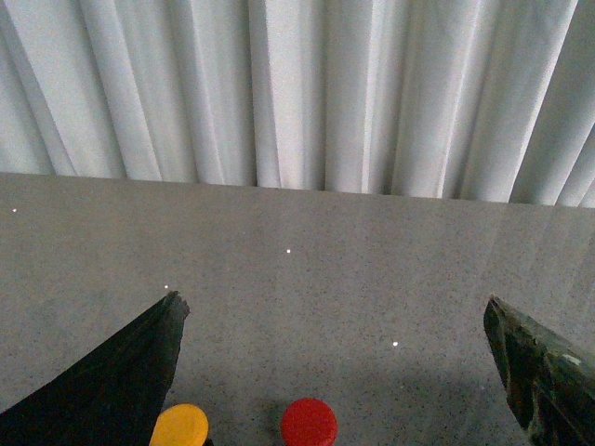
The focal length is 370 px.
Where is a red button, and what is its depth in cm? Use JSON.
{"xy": [308, 423], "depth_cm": 24.4}
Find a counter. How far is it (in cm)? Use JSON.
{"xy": [372, 260], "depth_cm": 52.7}
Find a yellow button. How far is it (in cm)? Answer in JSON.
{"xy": [179, 425], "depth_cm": 24.4}
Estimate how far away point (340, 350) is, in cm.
38.7
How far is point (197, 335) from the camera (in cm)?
40.7
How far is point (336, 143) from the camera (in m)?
0.636
